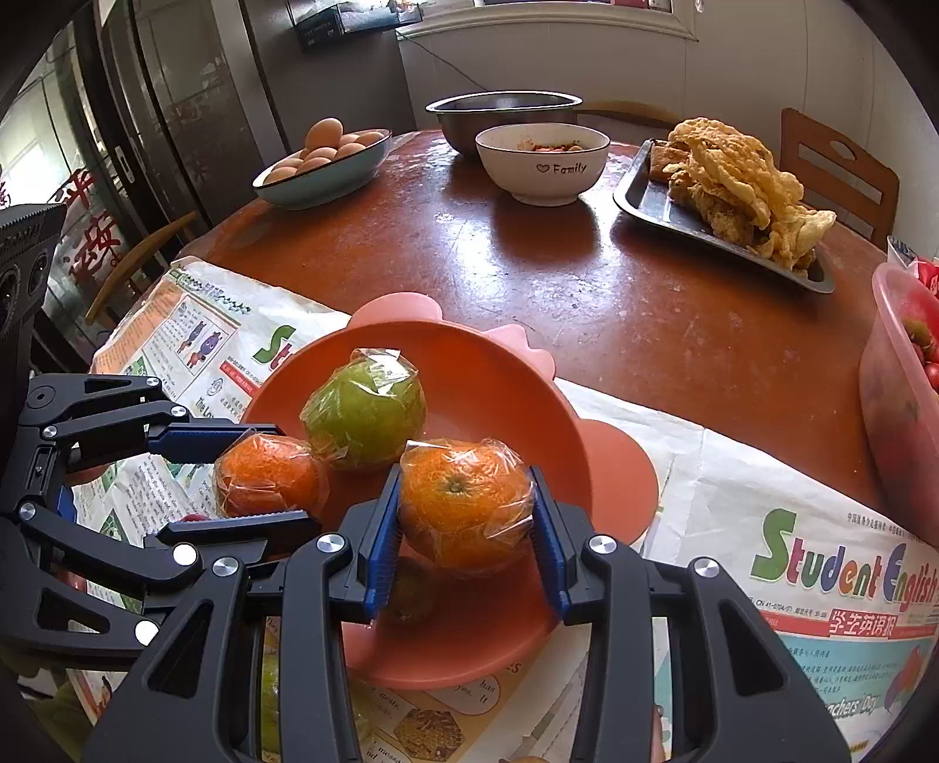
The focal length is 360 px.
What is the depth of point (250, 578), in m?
0.066
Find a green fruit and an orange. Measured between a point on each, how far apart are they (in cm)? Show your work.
Green fruit: at (360, 419), depth: about 12.1 cm
Orange: at (464, 509), depth: about 8.7 cm
Offset across the image: about 4.1 cm
Depth offset = 12.1 - 8.7 = 3.4 cm
Total distance = sqrt(offset across the image^2 + depth offset^2) = sqrt(4.1^2 + 3.4^2) = 5.3 cm
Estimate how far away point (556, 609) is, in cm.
6.8
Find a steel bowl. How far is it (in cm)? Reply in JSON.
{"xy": [464, 117], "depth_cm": 29.8}
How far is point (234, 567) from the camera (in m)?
0.062
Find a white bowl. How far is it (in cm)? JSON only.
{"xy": [539, 178], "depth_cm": 23.3}
